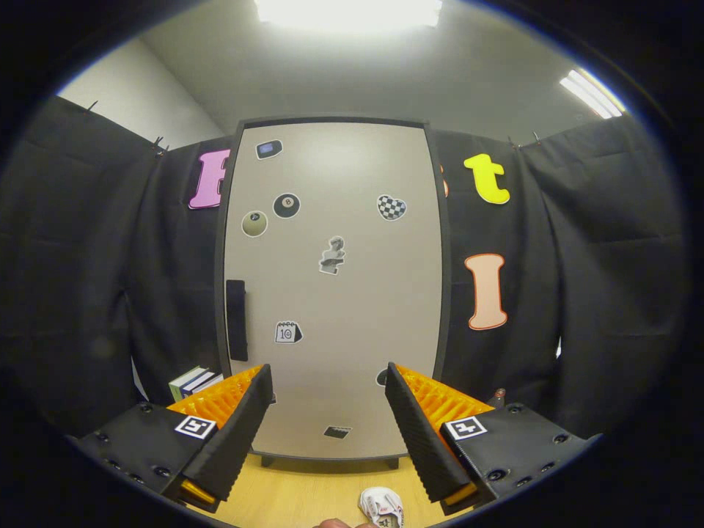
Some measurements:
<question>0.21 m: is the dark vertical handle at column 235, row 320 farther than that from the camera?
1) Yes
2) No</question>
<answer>1</answer>
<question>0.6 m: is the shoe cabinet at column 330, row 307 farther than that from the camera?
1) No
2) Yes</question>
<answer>1</answer>
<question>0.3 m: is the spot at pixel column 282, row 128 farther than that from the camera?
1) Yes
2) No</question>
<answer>1</answer>
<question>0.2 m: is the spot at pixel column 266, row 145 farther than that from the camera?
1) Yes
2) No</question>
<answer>1</answer>
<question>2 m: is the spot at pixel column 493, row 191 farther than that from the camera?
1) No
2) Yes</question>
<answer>1</answer>
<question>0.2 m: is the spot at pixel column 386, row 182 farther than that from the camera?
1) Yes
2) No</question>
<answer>1</answer>
